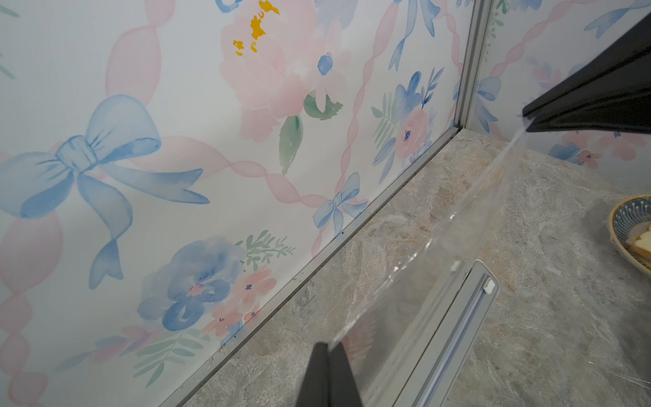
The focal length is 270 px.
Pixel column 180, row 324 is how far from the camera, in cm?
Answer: 41.8 centimeters, roughly.
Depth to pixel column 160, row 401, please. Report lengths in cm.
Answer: It's roughly 45.4 centimeters from the lens.
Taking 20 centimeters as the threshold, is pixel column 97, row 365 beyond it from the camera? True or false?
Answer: true
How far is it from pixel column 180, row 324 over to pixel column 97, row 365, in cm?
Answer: It comes to 10.0 centimeters.
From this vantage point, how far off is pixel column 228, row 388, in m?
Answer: Looks like 0.442 meters.
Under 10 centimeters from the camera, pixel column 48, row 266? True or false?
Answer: false
